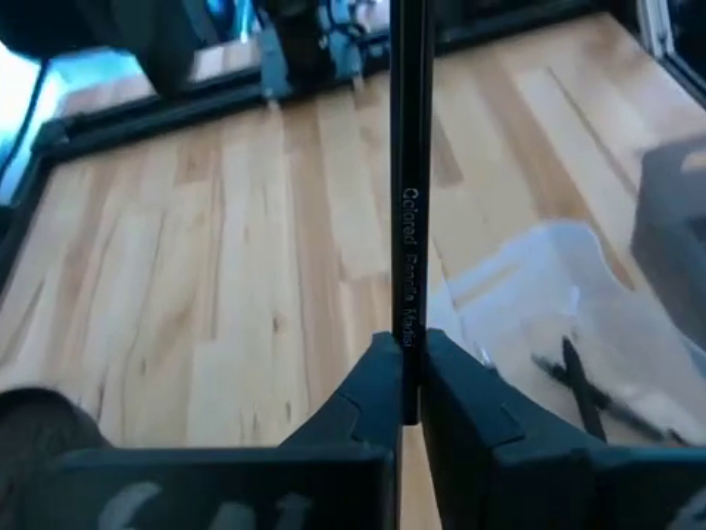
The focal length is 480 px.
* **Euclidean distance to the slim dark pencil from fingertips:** 35 mm
